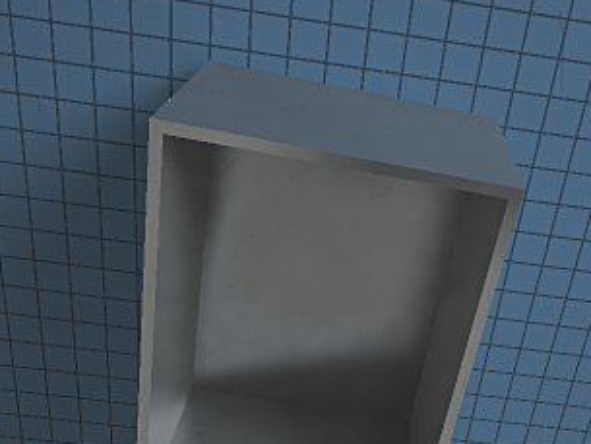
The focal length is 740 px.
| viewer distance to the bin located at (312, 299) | 9 inches |
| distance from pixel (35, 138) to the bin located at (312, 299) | 4 inches |
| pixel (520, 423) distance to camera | 10 inches |
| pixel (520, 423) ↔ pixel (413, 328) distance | 2 inches |
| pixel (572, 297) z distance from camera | 9 inches |
